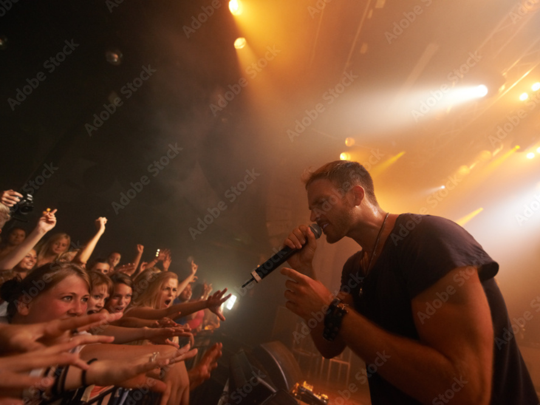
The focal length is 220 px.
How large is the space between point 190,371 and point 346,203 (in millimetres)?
2907

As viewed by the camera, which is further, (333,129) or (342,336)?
(333,129)

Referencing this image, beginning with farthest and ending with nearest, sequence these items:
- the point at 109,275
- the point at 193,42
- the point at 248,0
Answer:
the point at 193,42 → the point at 248,0 → the point at 109,275

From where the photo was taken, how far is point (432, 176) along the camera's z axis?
808cm

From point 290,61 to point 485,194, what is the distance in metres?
9.08

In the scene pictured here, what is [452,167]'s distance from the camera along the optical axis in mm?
7475

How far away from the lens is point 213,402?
3.57 metres

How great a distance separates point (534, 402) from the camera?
3.20 feet

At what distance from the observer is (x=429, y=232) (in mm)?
1104

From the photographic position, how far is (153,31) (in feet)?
16.7

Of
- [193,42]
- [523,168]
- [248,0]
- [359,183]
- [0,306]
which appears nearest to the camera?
[359,183]

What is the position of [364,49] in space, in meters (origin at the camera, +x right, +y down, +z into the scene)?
(1.98, -3.19, 4.59)

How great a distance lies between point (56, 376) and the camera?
1361 mm

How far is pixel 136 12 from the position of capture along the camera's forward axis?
15.7 ft

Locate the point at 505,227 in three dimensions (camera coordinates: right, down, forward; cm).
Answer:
(928, 98, 839)

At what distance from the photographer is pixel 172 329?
1.97 meters

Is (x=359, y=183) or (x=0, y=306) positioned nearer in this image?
(x=359, y=183)

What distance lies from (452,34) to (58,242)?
8.29m

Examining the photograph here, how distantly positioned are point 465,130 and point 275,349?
752 centimetres

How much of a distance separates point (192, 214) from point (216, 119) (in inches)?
140

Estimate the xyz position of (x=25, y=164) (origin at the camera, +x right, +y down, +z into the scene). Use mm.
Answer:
(-5641, -887, 5488)

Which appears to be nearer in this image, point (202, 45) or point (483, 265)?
point (483, 265)

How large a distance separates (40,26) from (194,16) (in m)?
3.17
